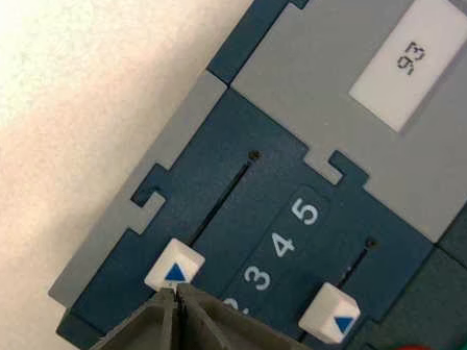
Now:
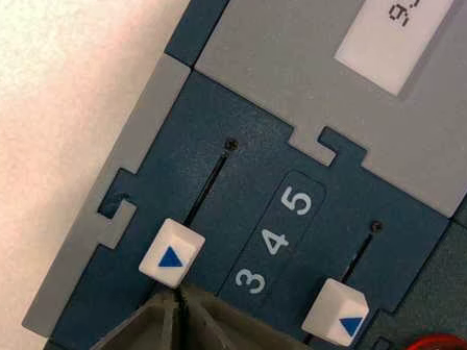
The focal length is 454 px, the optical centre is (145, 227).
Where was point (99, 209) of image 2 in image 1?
[132, 198]
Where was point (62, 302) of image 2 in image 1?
[87, 277]
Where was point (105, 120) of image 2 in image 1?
[131, 129]
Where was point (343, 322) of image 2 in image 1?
[337, 320]
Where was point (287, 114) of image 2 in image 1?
[304, 135]
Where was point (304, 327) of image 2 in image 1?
[301, 324]
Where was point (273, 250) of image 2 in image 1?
[280, 253]
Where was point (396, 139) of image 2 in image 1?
[395, 169]
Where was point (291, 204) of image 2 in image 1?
[300, 214]
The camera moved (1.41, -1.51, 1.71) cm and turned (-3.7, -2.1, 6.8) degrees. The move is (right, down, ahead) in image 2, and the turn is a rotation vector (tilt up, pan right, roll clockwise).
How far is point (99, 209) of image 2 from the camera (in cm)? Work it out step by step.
Same point in image 1: (132, 198)
Lens distortion: small
Without the rotation = (132, 198) rotated by (3.7, 2.1, -6.8) degrees = (143, 169)
Disparity in x = 143 - 99 = 44 px
Pixels from centre = 143 - 145 = -2 px
Depth = (focal length * move right - pixels from centre * move ahead) / disparity = (454 * 1.41 - (-2) * 1.71) / 44 = (640.14 - (-3.42)) / 44 = 643.56 / 44 = 14.6 cm
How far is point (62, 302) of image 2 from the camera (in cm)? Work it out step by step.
Same point in image 1: (87, 277)
Lens distortion: small
Without the rotation = (87, 277) rotated by (3.7, 2.1, -6.8) degrees = (109, 253)
Disparity in y = 253 - 302 = -49 px
Pixels from centre = 253 - 227 = 26 px
Depth = (focal length * move down - pixels from centre * move ahead) / disparity = (454 * (-1.51) - 26 * 1.71) / (-49) = (-685.54 - 44.46) / (-49) = -730 / (-49) = 14.9 cm
